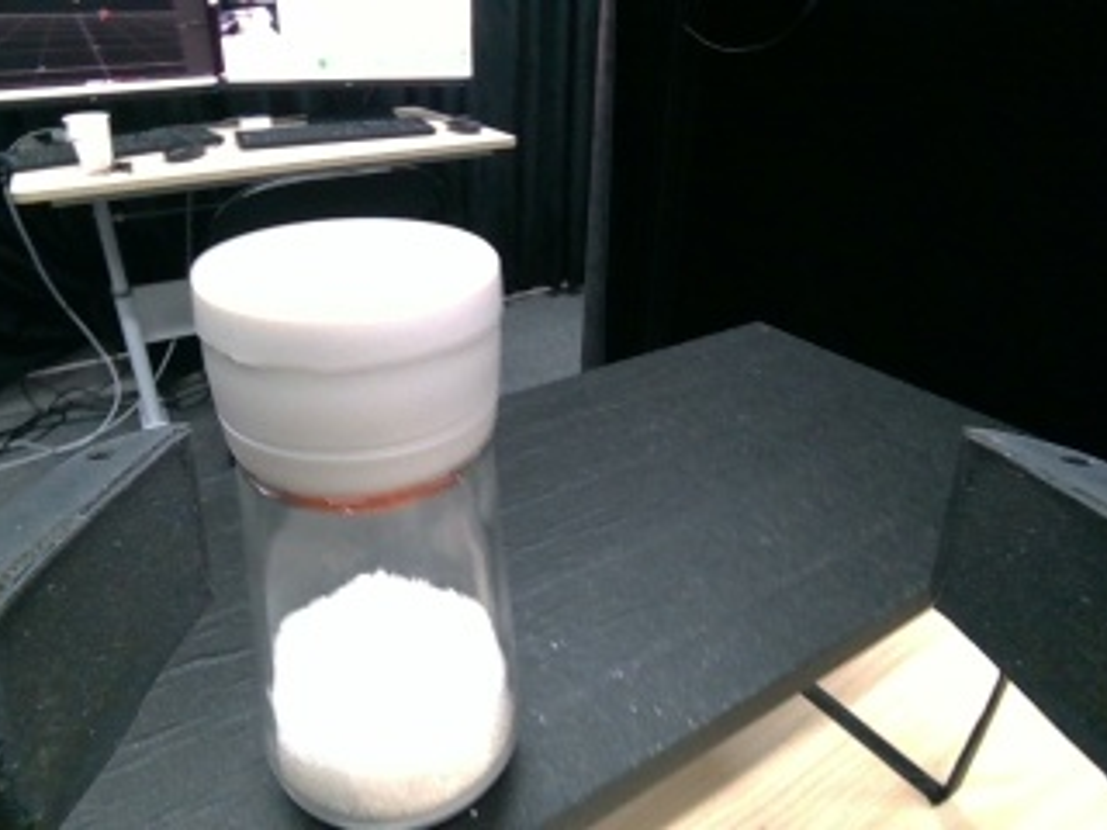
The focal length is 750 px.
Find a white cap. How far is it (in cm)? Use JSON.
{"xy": [347, 302], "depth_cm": 12.0}
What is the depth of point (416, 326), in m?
0.124
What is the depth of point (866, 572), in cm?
26.7
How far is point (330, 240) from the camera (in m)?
0.146
